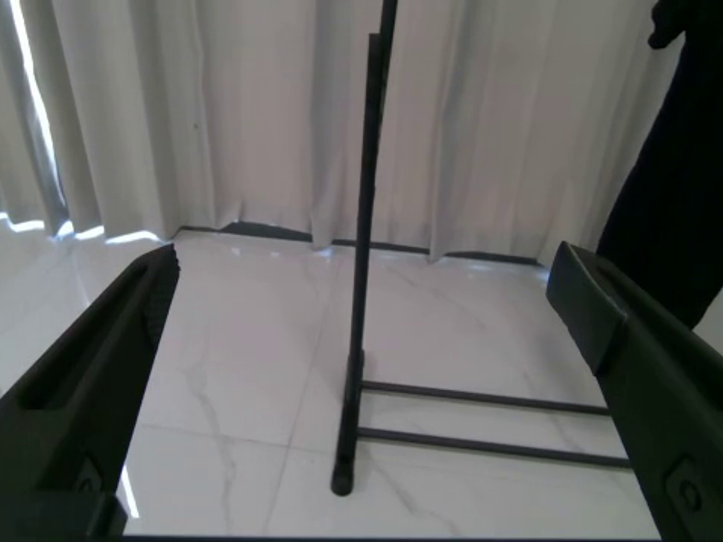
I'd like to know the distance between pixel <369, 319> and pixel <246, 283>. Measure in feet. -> Approx. 1.3 ft.
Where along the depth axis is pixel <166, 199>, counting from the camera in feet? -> Approx. 5.5 ft.
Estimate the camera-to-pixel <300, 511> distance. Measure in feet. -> Approx. 2.8 ft.
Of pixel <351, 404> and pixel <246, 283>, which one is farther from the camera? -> Pixel <246, 283>.
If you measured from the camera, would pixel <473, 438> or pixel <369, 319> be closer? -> Pixel <473, 438>.
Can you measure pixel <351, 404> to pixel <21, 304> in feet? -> Approx. 3.2 ft.
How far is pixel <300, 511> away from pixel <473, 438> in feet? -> Approx. 1.3 ft.
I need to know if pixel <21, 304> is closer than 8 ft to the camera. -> Yes.
